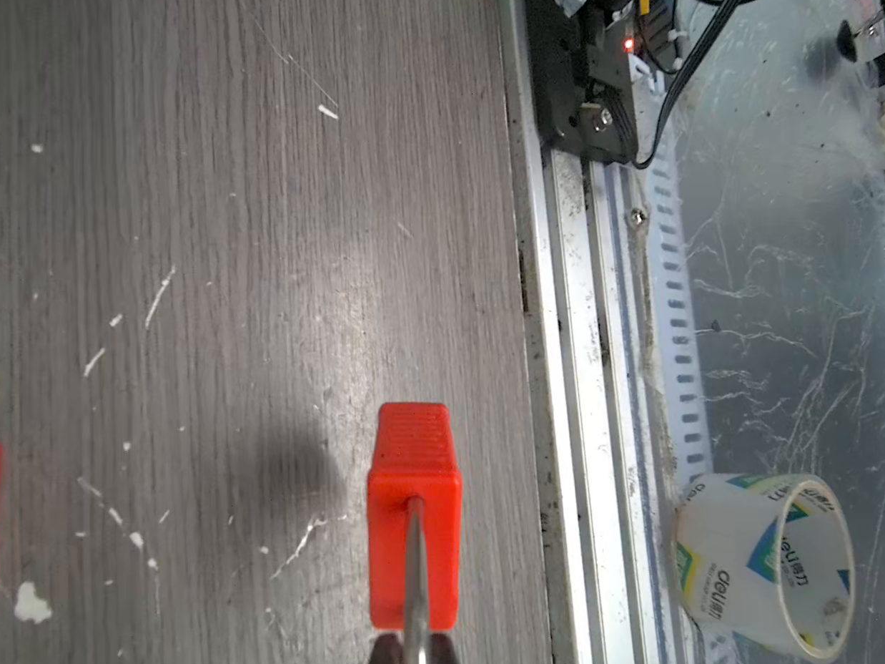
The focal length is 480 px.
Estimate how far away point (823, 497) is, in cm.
25.8
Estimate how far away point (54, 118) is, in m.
0.15
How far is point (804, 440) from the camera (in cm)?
35.2
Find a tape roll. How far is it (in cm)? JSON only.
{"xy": [760, 533], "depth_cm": 22.9}
